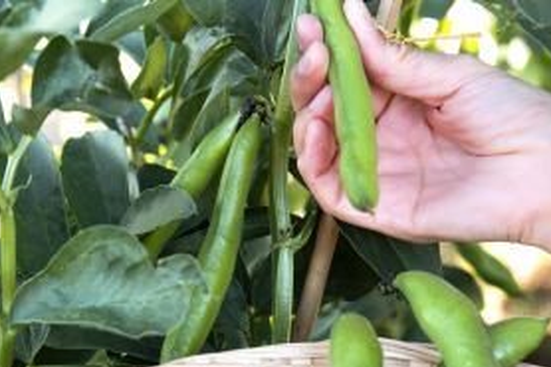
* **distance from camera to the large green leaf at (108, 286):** 926 mm
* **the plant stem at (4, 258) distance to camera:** 940 mm
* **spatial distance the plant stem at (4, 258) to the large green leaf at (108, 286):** 53 mm
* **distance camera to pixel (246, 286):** 1113 mm
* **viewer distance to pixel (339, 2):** 1016 mm
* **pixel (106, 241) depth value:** 927 mm
